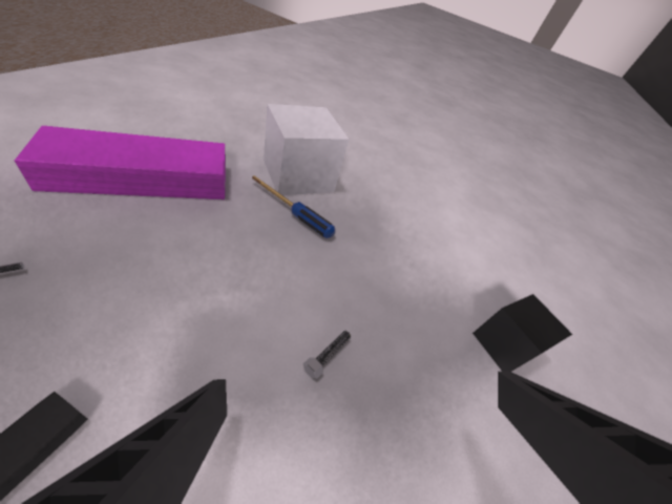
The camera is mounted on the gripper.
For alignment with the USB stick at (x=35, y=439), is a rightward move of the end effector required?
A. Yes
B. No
B.
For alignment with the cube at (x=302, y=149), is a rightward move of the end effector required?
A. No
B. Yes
A.
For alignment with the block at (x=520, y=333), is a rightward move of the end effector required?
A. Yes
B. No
A.
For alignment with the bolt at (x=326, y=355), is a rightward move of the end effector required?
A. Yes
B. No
B.
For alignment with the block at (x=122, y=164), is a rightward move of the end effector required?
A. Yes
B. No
B.
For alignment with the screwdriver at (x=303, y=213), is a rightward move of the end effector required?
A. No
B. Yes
A.
